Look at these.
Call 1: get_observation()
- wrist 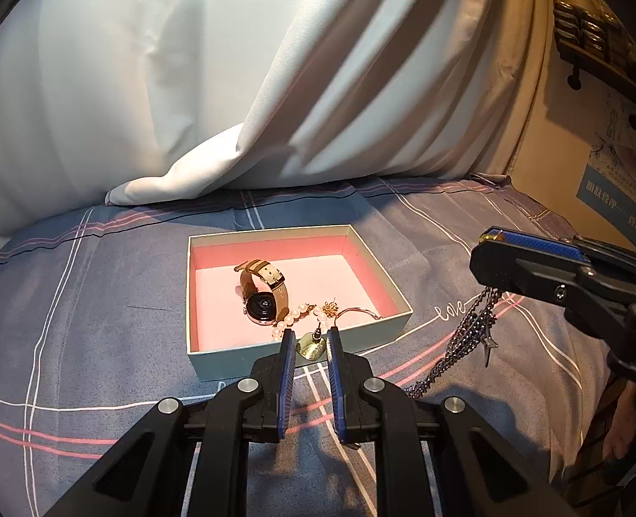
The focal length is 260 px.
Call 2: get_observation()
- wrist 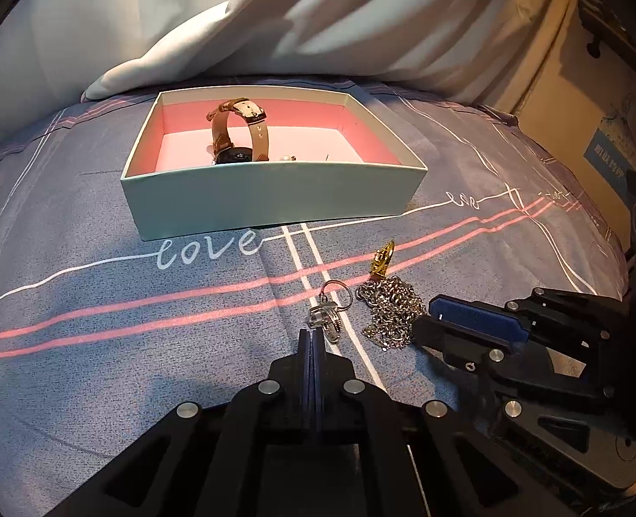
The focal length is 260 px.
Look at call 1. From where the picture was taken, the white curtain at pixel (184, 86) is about 29.3 centimeters away.
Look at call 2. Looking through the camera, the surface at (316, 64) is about 32.2 centimeters away.
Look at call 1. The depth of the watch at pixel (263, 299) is 26.3 centimeters.
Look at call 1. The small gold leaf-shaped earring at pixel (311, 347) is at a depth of 12.0 centimeters.
